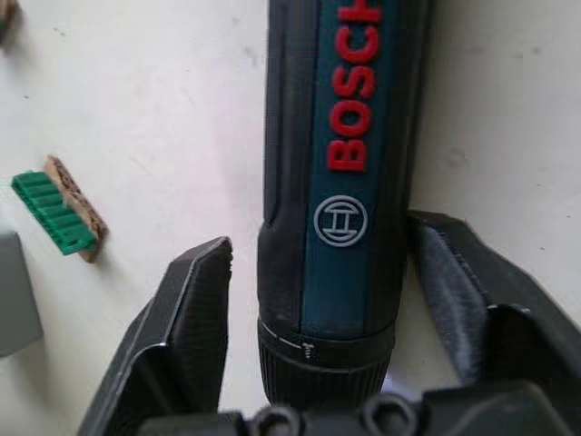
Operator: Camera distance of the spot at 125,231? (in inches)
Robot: 6.2 inches.
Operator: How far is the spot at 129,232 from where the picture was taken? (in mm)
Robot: It's 156 millimetres away.
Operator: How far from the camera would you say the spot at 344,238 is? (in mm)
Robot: Around 82 millimetres.
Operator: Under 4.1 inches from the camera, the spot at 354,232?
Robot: Yes.
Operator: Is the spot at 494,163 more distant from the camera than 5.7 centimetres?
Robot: Yes.
